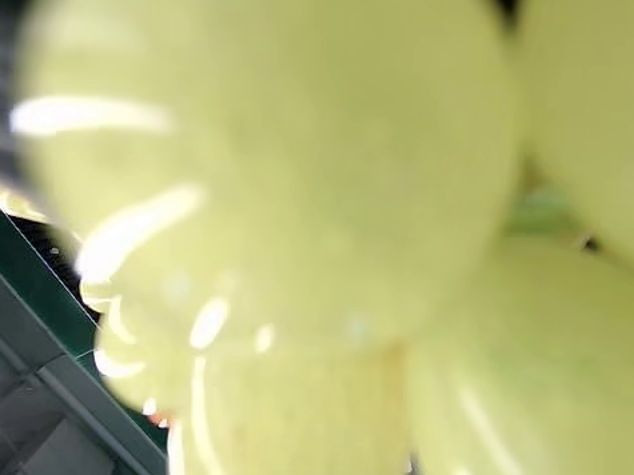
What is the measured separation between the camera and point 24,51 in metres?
0.047

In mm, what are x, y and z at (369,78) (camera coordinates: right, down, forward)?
(5, -17, 43)

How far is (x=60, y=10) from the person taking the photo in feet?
0.142

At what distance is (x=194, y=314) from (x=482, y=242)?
0.038 meters

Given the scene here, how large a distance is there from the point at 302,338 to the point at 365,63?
3.4 centimetres

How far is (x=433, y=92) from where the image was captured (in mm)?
44

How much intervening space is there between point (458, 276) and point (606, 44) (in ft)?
0.094

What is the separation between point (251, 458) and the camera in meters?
0.059

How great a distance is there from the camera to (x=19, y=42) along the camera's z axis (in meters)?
0.047

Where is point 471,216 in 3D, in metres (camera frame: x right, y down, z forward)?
(0.018, -0.002, 0.049)

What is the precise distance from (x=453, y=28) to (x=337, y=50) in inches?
0.48

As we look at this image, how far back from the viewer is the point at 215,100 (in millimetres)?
44

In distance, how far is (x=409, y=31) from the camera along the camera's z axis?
4.3 centimetres

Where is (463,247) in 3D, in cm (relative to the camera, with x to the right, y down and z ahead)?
(1.8, 0.1, 5.0)

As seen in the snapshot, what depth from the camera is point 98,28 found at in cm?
4.3

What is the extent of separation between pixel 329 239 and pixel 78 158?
3.0 cm

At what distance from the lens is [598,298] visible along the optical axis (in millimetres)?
48
